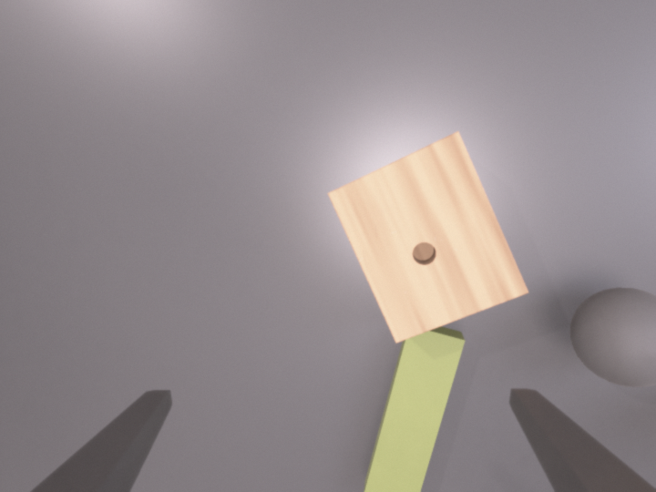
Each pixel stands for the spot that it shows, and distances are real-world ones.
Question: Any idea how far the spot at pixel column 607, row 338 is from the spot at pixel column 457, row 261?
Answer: 3 inches

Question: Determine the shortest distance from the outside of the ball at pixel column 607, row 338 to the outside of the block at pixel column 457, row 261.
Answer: 1 inch

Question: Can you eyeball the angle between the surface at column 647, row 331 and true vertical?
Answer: 66°

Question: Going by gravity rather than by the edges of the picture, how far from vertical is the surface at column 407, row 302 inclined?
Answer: 90°

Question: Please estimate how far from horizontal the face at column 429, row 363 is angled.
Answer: 0°

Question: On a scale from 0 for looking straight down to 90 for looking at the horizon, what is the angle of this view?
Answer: 12°

